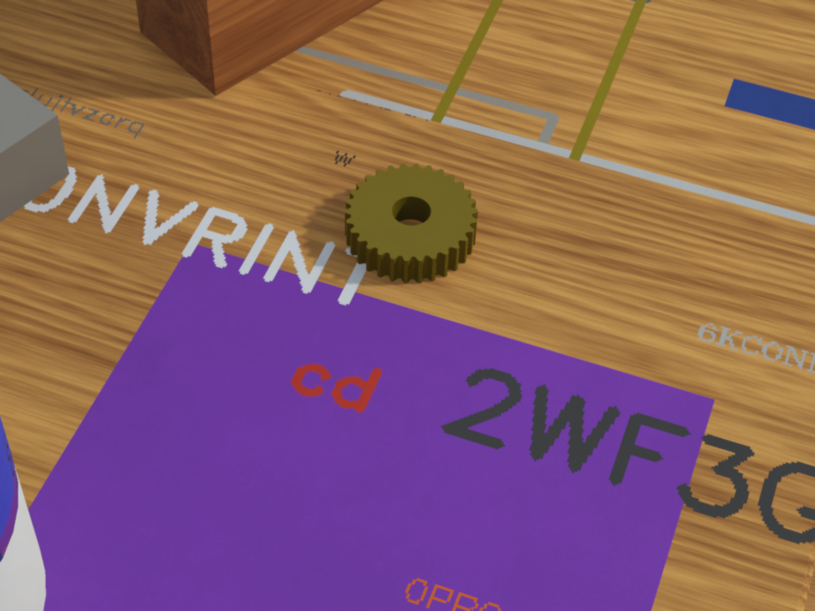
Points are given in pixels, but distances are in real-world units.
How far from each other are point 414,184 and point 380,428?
79 mm

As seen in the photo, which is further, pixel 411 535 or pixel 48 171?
pixel 48 171

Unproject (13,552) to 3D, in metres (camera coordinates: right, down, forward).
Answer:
(-0.086, 0.054, 0.348)

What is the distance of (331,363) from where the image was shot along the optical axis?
1.399 feet

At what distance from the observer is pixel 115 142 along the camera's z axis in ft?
1.56

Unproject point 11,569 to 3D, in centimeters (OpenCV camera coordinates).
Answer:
(-8.6, 5.8, 34.8)

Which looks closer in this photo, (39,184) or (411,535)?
(411,535)

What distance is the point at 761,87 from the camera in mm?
499

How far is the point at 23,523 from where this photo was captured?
0.35 metres

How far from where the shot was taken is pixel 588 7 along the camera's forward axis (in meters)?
0.52

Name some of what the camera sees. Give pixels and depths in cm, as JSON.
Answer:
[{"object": "gear", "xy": [411, 243], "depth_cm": 44.1}]

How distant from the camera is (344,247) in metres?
0.45

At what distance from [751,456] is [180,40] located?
0.21 metres

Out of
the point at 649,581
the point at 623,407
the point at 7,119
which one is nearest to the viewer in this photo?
the point at 649,581

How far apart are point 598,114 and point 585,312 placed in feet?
0.26

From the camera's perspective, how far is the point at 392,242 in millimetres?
441

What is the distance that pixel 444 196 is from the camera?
45.3 cm

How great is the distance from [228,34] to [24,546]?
7.20 inches
